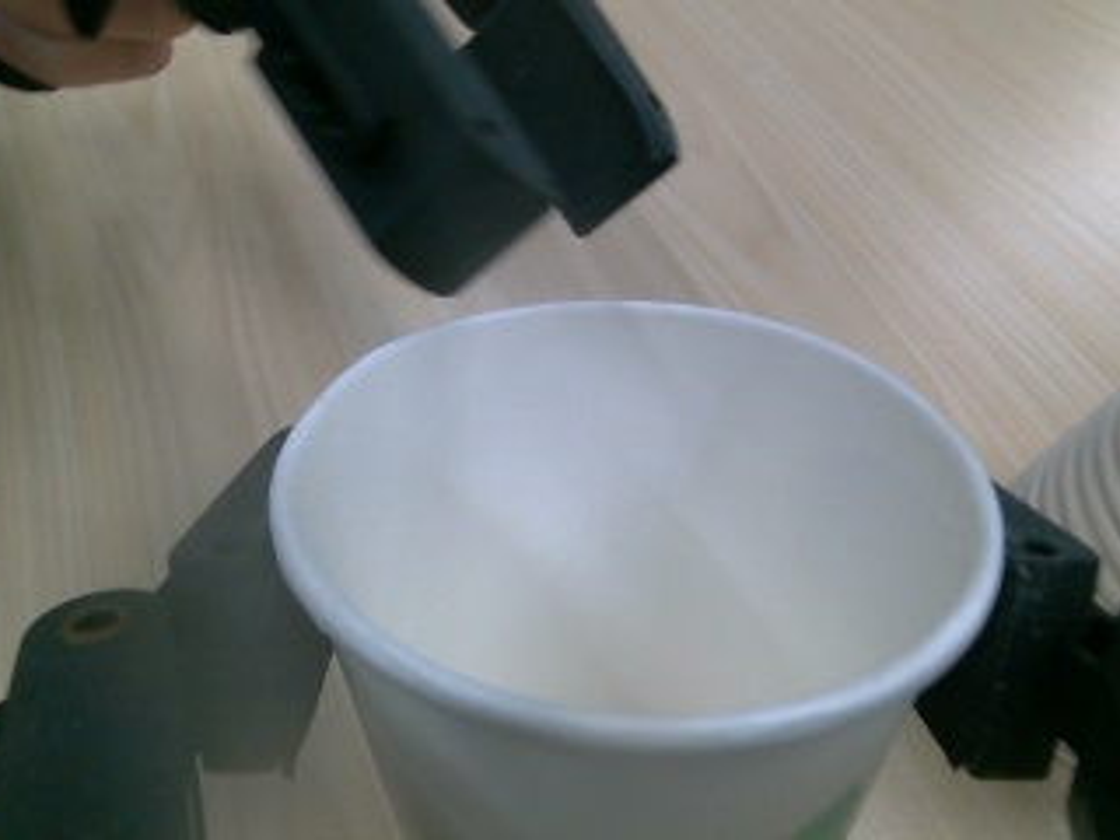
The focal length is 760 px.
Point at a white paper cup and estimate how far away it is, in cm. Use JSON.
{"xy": [635, 519], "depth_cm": 9.5}
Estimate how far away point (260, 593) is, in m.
0.07
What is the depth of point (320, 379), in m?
0.20
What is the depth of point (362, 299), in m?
0.22
